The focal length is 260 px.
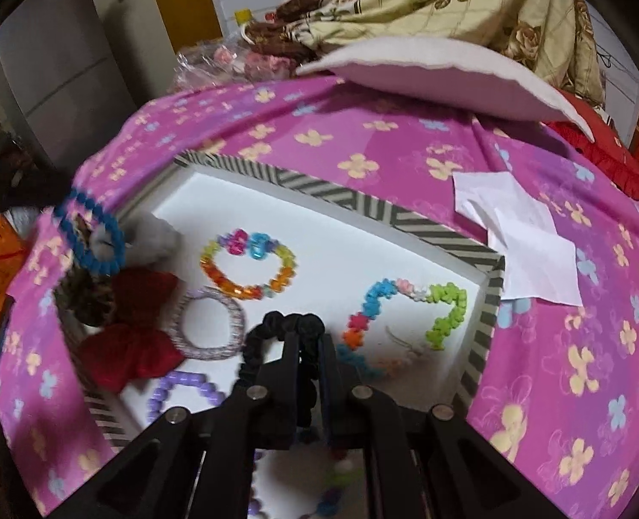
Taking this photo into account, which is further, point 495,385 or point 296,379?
point 495,385

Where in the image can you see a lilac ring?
[207, 323]

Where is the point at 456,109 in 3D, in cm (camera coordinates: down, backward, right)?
(-24.0, -32.6, 22.1)

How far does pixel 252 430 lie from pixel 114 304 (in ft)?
0.512

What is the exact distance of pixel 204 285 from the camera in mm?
186

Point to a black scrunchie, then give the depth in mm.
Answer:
(286, 323), 136 mm

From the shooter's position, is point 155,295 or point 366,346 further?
point 155,295

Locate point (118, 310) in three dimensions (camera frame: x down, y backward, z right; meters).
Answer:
(0.035, -0.148, -0.147)

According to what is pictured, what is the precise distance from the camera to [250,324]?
0.163 metres

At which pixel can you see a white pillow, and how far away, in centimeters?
[440,80], 25.1 centimeters

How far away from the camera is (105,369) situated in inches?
4.60

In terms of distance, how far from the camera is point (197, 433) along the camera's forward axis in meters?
0.059

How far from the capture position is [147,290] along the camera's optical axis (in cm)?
17.0

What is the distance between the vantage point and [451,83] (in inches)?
9.80

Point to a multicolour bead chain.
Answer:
[402,306]

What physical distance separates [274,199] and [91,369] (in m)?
0.205

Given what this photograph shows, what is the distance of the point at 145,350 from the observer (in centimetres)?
14.1

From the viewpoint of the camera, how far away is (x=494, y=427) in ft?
0.335

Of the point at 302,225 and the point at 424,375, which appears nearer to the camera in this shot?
the point at 424,375

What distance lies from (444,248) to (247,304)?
13.8 cm

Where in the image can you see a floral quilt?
(444, 12)

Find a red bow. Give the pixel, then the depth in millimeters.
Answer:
[132,328], 145 millimeters
